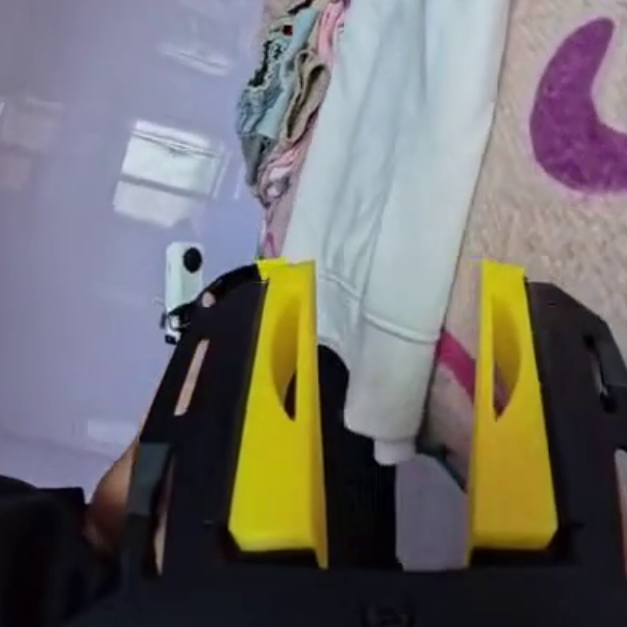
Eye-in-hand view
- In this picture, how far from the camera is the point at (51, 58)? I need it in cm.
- 221.2 centimeters
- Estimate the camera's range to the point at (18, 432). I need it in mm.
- 2630 millimeters
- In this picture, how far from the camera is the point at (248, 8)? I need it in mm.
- 2313 millimeters
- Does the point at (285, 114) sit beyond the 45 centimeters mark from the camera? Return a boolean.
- True
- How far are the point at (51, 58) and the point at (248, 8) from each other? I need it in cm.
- 121.3 centimeters
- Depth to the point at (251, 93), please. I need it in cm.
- 65.6 centimeters
